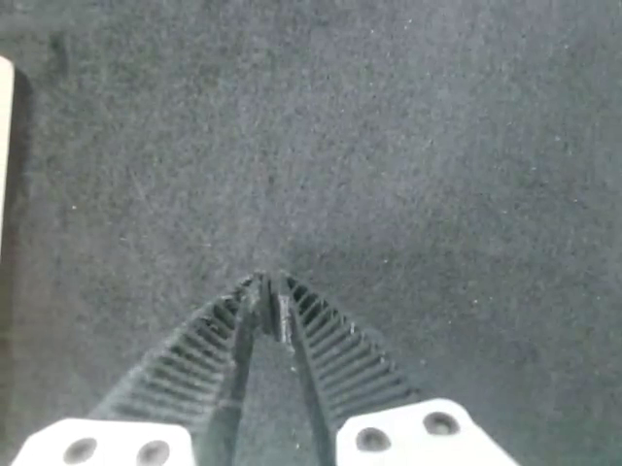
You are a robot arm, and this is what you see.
how far is point [598, 155] from point [268, 113] in real life roughly 106 mm
How far does point [268, 113] lie from the point of view of this shot? 135 mm.
Could you work out the distance between point [520, 334] and point [548, 200]? It's about 44 mm.
How far into the scene is point [262, 160], counting from the camera? It's roughly 136 mm from the lens.
